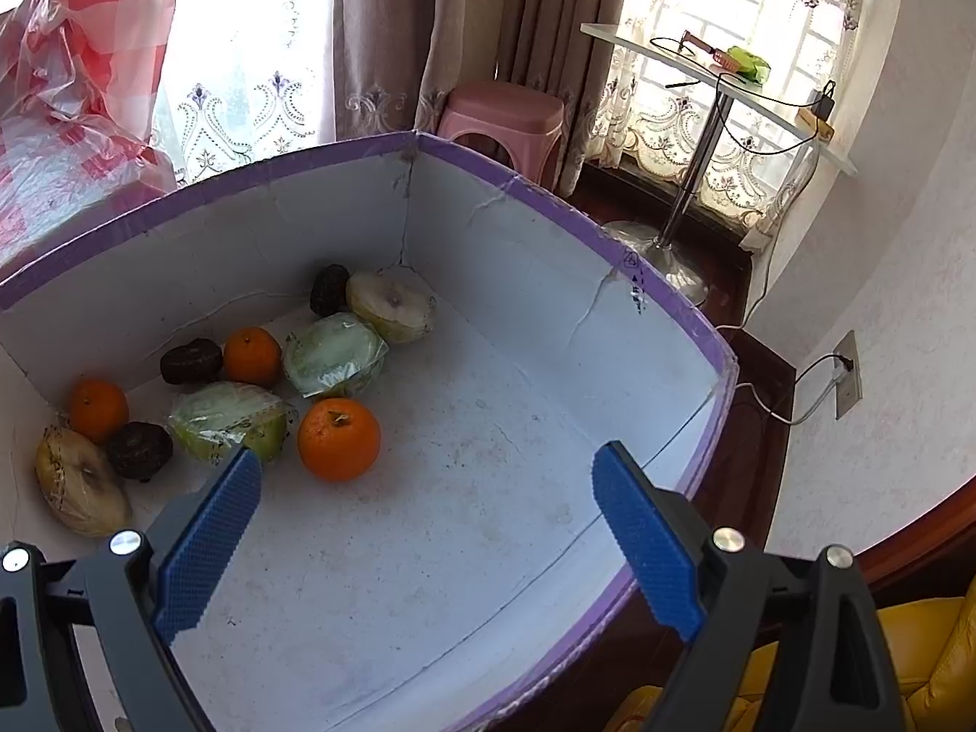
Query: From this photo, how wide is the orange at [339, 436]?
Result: The orange at [339, 436]: about 4.2 centimetres.
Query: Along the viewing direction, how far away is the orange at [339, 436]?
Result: I'd estimate 21.4 centimetres.
